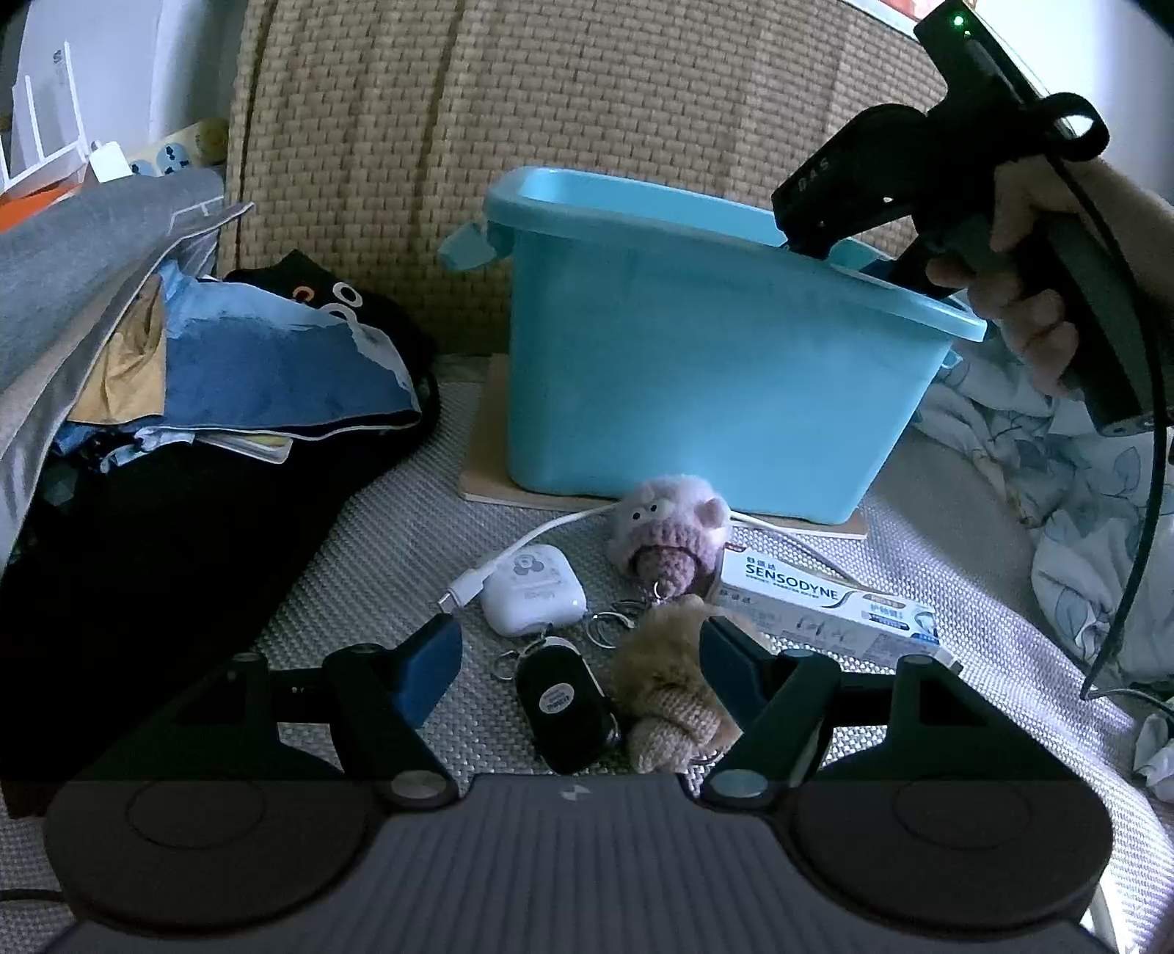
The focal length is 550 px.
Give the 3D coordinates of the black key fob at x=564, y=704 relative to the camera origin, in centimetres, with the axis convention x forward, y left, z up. (17.8, 0.5, -7.3)
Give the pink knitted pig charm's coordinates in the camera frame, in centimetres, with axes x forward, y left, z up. (22.9, -3.8, -1.7)
